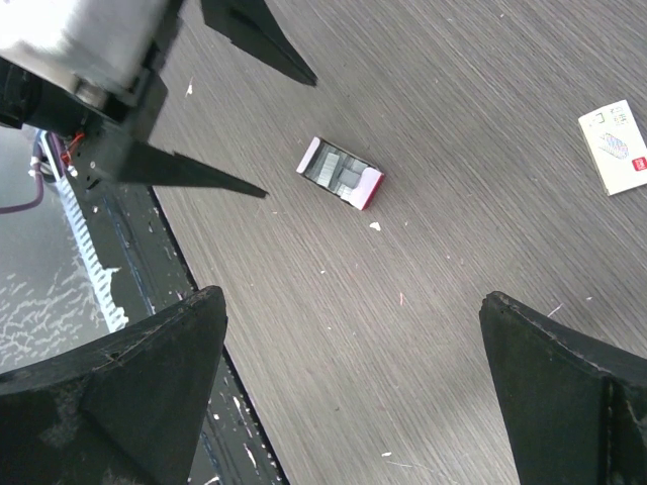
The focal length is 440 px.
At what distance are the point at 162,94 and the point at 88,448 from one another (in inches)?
8.87

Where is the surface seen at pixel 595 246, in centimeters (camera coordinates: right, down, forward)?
(18.9, 0.2, 28.7)

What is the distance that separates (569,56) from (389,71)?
144 millimetres

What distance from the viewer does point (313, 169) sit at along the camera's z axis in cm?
39.6

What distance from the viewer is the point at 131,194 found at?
0.523 metres

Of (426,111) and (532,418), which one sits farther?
(426,111)

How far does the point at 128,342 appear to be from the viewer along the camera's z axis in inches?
3.91

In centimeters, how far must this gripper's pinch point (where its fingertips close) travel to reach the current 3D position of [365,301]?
22.1

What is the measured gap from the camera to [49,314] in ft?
1.857

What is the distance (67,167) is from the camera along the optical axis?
0.587 m

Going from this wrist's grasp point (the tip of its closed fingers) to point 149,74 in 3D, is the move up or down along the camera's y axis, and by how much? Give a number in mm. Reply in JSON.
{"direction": "up", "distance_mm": 104}

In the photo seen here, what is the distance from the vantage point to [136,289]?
1.630 ft

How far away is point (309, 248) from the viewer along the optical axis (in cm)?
40.0

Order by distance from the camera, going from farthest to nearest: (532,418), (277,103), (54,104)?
1. (54,104)
2. (277,103)
3. (532,418)

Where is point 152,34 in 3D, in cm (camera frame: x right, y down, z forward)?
(-7.6, -9.3, 20.3)

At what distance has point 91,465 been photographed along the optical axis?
0.079 meters

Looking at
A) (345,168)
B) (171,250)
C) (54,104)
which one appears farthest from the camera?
(54,104)

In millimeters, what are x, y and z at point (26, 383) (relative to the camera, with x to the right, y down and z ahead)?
(-48, 23, 74)

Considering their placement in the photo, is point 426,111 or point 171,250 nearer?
point 426,111

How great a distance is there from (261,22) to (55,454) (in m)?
0.236

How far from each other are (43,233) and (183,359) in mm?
575

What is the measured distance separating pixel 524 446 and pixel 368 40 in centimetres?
37.3

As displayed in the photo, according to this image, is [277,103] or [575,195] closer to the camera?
[575,195]

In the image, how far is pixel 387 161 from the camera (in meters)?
0.372

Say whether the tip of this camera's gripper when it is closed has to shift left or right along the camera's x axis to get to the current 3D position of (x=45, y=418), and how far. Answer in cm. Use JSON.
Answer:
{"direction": "left", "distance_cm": 5.1}

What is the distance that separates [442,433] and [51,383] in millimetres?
308

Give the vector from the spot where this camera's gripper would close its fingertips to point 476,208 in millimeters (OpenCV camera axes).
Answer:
(109, -46, 182)
